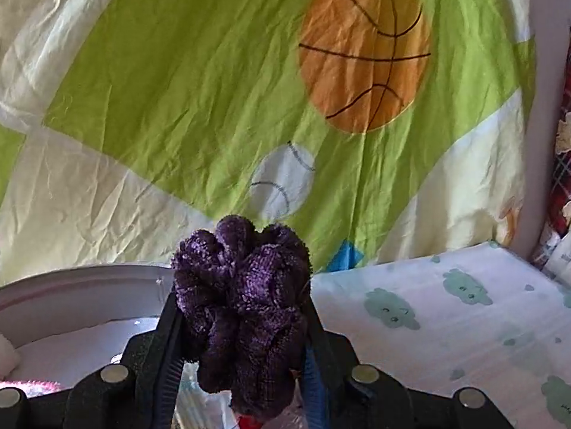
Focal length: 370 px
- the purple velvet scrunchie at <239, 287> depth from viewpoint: 10 centimeters.
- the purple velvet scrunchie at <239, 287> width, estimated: 4 centimeters.
